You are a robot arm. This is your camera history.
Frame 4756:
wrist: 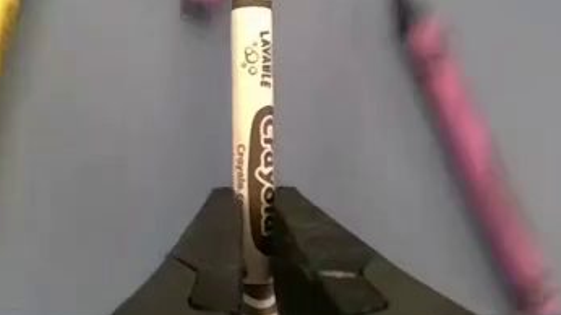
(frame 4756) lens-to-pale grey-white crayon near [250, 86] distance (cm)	10
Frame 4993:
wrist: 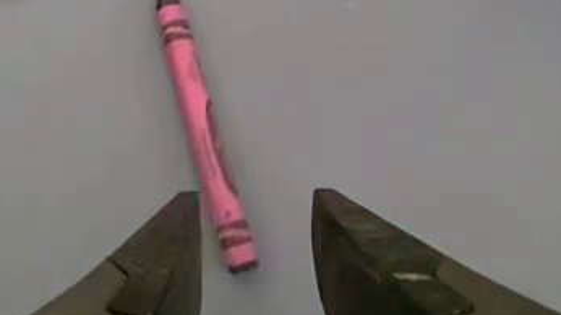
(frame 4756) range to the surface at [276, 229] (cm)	9
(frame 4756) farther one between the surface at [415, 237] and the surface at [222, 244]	surface at [415, 237]
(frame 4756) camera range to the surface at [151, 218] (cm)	13
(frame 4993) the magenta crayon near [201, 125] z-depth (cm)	14
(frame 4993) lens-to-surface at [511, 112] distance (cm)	17
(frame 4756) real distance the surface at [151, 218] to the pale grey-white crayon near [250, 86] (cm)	5
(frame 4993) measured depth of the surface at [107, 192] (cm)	14
